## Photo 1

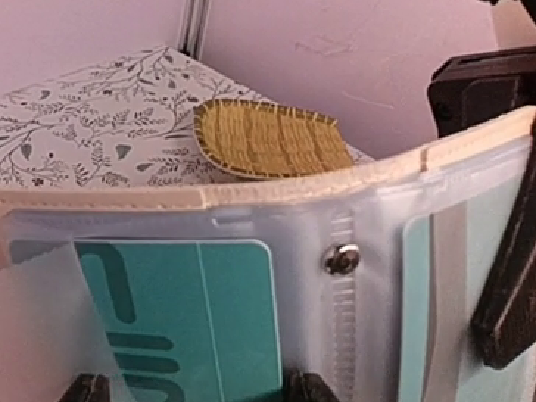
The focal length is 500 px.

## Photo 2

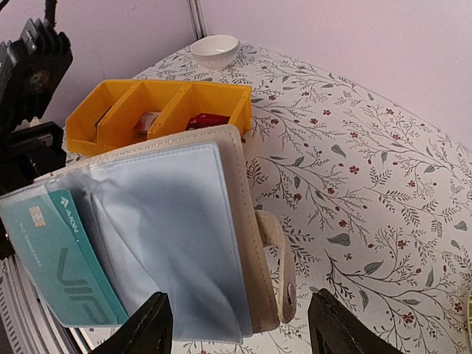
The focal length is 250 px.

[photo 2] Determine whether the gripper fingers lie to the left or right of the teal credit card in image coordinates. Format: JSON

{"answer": "right"}

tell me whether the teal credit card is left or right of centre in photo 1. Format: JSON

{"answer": "left"}

